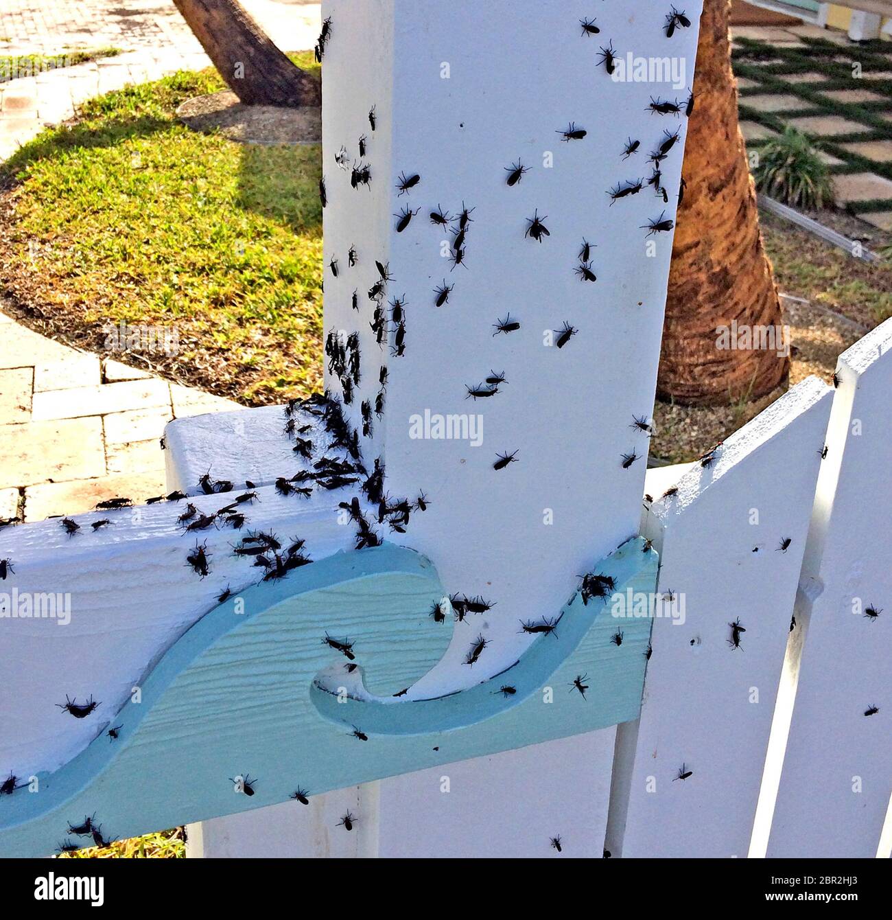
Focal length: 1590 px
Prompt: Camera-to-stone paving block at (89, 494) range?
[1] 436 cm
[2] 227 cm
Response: [2]

